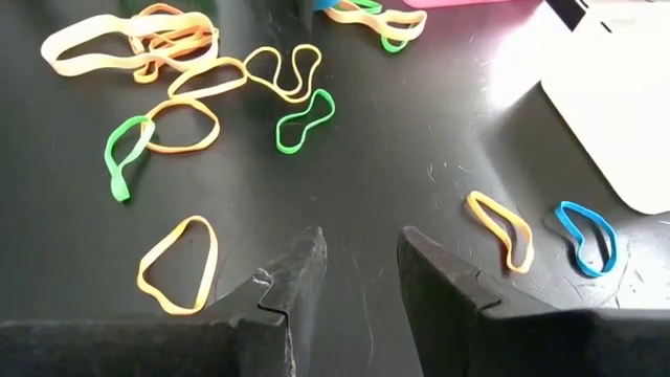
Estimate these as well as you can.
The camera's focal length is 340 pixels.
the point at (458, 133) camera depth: 32.6 cm
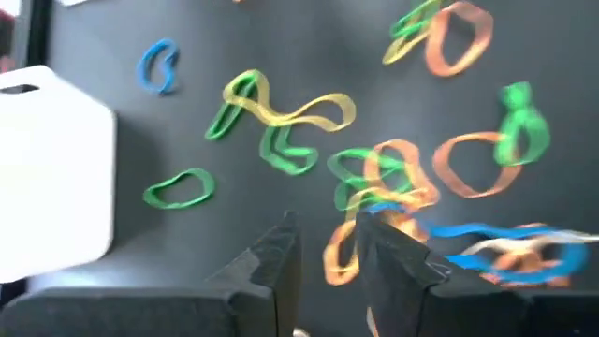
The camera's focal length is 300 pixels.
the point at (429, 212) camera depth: 26.7 cm
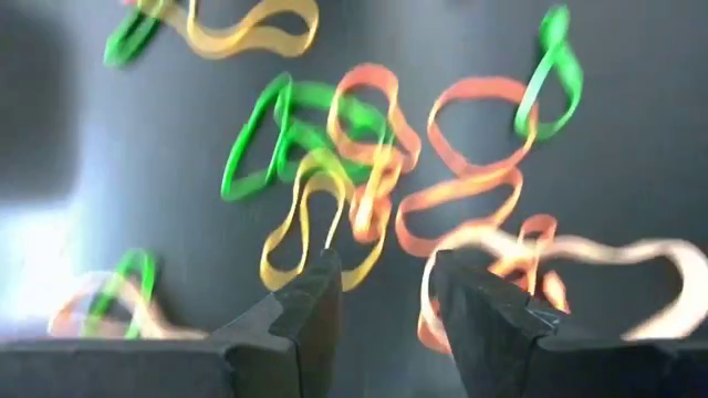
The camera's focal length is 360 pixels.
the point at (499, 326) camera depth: 6.8 cm
